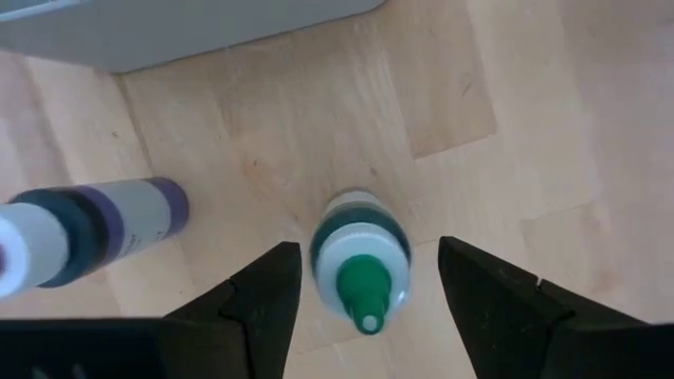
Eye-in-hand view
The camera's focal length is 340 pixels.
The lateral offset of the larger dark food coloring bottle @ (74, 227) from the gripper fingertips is 9.8 cm left.
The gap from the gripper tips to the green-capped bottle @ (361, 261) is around 2.4 cm.
